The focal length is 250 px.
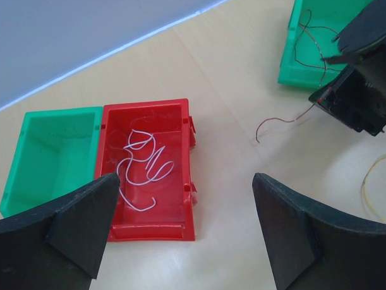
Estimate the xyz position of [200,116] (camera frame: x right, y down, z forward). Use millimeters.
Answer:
(13, -48, 410)

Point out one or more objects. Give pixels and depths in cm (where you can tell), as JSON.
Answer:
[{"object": "red bin", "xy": [181, 110], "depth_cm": 32.7}, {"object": "white cable", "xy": [145, 176]}, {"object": "thin yellow strand", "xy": [363, 186]}]

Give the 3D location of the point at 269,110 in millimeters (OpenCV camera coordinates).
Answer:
(123, -56, 399)

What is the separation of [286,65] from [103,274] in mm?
395

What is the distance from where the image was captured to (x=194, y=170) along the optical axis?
14.71 inches

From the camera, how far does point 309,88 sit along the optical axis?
0.40 meters

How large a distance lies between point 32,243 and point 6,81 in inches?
19.47

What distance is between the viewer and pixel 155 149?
0.39 m

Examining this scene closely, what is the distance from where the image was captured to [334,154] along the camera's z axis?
14.04 inches

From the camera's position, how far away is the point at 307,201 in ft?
0.32

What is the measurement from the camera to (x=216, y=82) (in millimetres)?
433

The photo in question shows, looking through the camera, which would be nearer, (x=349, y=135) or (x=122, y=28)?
(x=349, y=135)

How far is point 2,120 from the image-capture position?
0.46 meters

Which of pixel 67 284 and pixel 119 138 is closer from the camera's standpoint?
pixel 67 284

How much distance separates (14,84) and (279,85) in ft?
1.57

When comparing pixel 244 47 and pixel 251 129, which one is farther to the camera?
pixel 244 47

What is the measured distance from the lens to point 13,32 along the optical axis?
39.1 centimetres

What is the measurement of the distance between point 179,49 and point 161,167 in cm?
23.8
